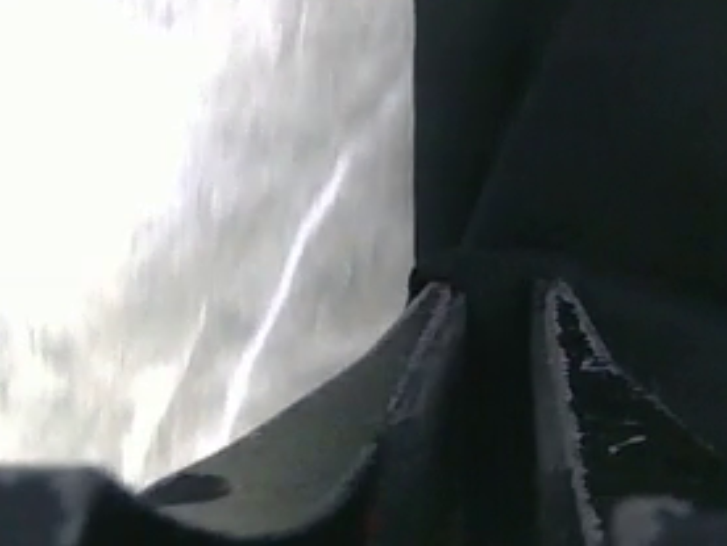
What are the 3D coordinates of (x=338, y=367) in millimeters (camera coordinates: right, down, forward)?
(-4, 16, 188)

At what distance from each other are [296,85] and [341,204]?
0.071 ft

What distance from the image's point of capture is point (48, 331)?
7.14 inches

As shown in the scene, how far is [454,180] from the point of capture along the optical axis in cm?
16.8

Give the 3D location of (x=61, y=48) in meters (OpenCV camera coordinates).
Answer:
(-0.044, -0.034, 0.160)

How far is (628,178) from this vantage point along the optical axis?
0.166m

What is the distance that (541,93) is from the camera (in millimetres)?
160

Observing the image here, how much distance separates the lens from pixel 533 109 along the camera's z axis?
16.1 cm

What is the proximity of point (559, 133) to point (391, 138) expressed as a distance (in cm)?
2.8

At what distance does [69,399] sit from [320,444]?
10.9cm

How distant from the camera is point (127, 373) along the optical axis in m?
0.186

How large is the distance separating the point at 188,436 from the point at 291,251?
40 mm

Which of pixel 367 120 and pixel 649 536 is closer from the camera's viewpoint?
pixel 649 536

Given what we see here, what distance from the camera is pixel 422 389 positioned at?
4.08 inches

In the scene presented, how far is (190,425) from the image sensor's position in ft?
0.629

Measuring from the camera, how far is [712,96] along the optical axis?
0.525ft

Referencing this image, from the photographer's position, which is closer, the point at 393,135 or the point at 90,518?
the point at 90,518

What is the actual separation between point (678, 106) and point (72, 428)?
117 mm

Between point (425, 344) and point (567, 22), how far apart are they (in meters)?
0.066

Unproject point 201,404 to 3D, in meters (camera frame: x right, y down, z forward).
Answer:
(-0.027, 0.023, 0.190)

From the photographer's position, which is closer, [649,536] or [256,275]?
[649,536]
